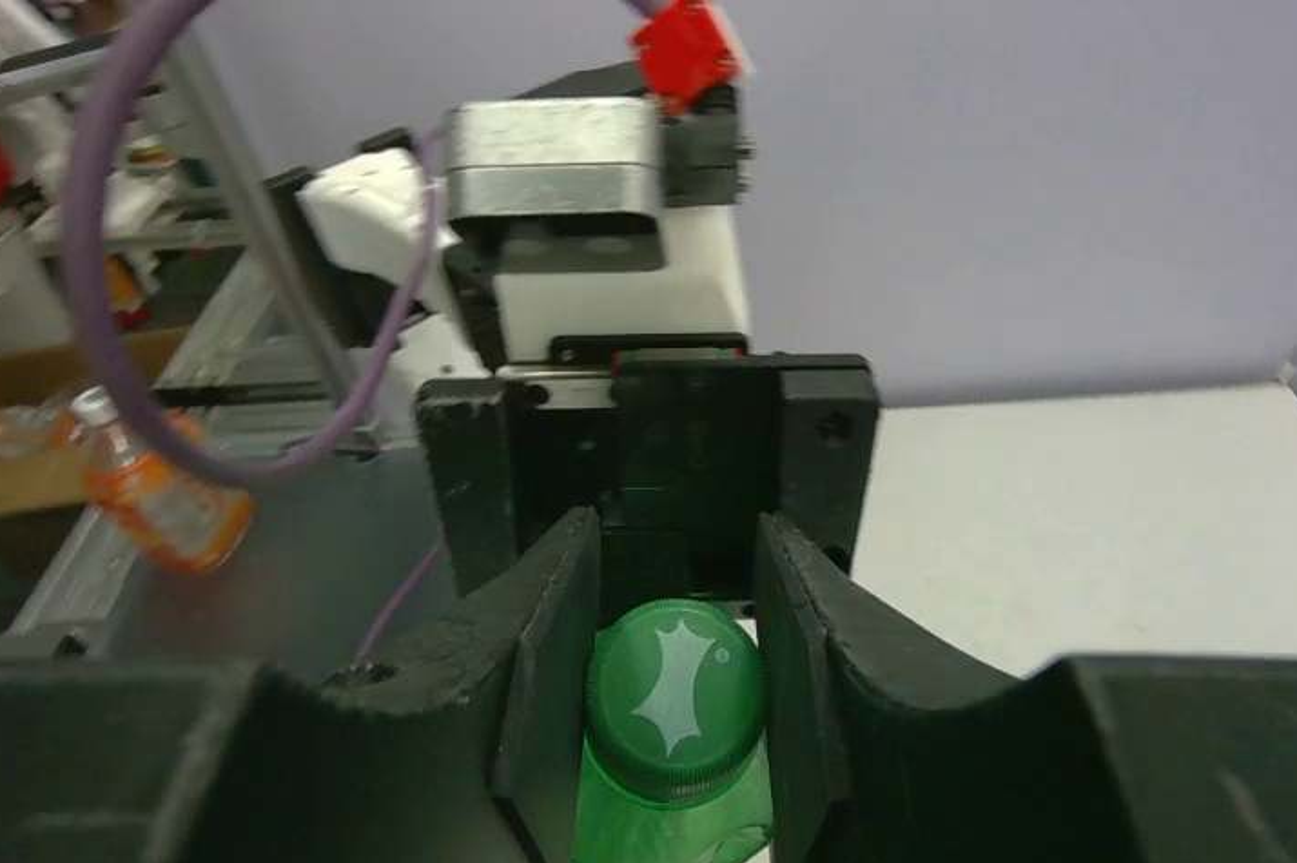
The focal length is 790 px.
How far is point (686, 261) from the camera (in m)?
0.178
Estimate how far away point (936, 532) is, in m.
0.766
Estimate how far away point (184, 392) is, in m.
0.967
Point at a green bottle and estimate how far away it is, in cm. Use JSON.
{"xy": [673, 807], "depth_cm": 12.6}
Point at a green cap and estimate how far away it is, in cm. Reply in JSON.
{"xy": [673, 675], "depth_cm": 12.2}
